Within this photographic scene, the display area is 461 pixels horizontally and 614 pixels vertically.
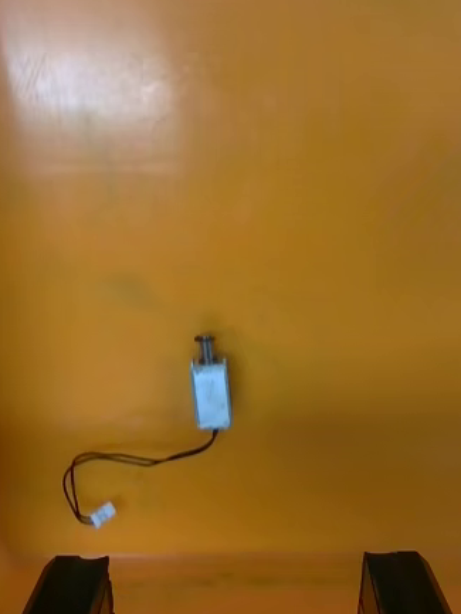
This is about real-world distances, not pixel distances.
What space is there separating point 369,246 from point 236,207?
1.61 inches

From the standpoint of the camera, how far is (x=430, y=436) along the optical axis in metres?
0.183

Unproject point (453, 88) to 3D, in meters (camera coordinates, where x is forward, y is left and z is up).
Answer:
(0.151, -0.061, 0.060)

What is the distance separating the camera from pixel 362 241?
164 mm

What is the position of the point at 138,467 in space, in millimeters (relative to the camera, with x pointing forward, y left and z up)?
(188, 31, -54)

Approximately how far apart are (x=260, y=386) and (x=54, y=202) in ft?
0.274

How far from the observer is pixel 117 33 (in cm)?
14.8

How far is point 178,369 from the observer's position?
176 mm

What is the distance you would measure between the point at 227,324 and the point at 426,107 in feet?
0.276

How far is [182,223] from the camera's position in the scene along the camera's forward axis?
0.163 metres

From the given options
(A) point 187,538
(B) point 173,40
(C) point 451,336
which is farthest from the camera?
(A) point 187,538

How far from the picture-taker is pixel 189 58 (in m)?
0.150

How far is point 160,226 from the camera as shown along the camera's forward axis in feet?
0.534

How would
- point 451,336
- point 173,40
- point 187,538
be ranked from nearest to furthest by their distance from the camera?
point 173,40 < point 451,336 < point 187,538

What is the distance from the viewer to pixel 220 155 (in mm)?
157

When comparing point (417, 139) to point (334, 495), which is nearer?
point (417, 139)

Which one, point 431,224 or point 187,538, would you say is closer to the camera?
point 431,224

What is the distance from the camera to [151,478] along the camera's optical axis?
0.621 feet

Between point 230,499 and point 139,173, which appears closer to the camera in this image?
point 139,173

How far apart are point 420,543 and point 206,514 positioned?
7.8 centimetres

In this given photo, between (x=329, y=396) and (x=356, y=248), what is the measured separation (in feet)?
0.159

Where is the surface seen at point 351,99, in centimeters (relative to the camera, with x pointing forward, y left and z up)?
(15.2, -3.3, 5.7)

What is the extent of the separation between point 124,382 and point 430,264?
0.333ft
